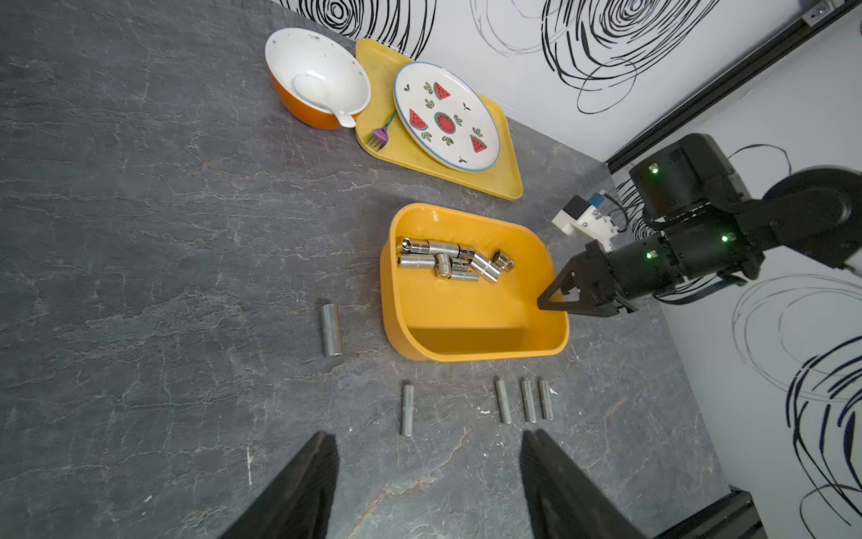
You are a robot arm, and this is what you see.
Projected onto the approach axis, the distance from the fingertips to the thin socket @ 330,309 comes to 7.5 inches.
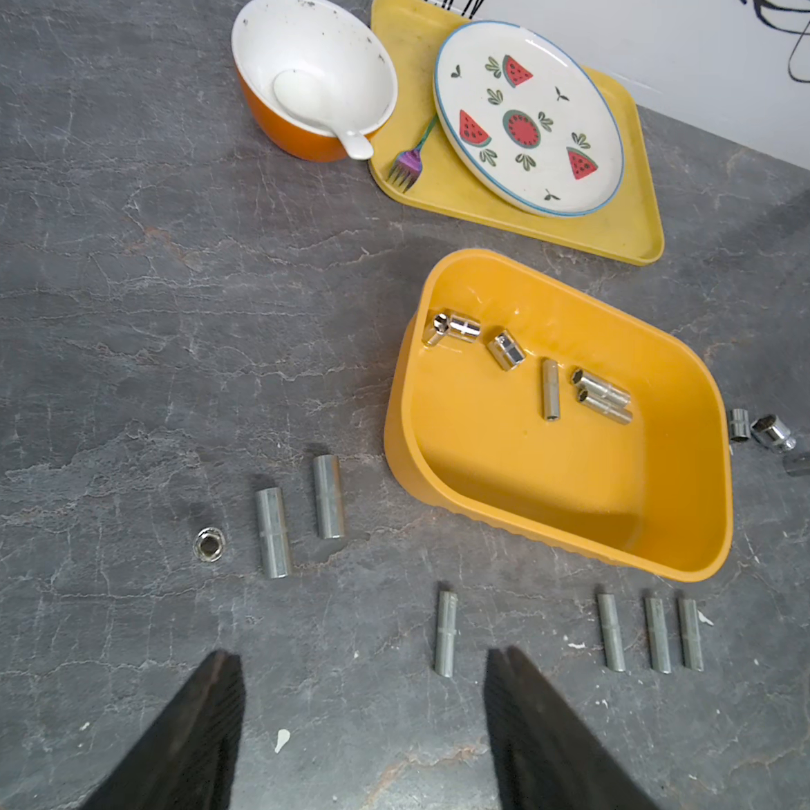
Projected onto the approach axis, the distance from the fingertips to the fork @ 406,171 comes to 14.1 inches.
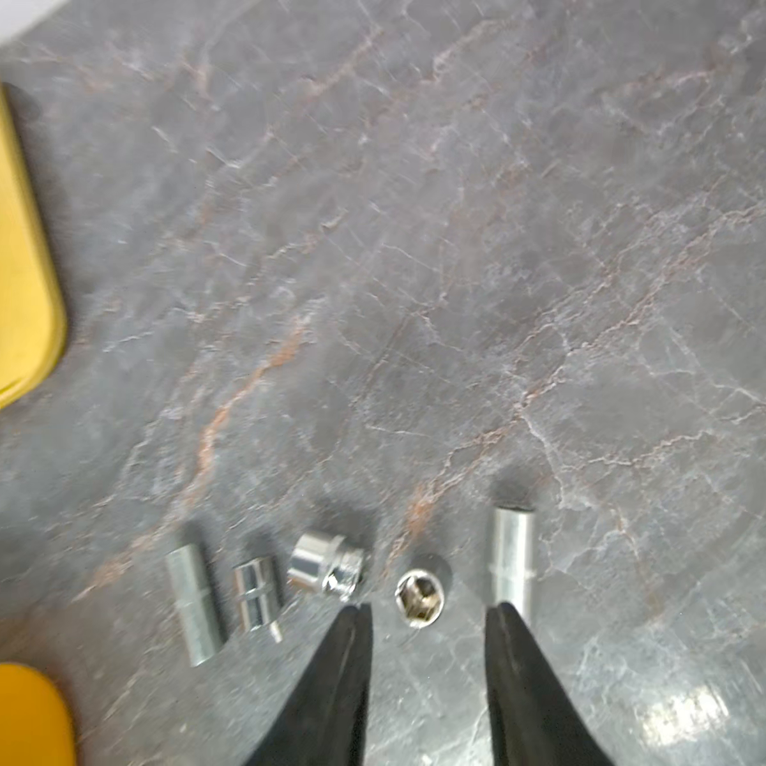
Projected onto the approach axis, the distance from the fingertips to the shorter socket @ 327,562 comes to 2.5 inches.
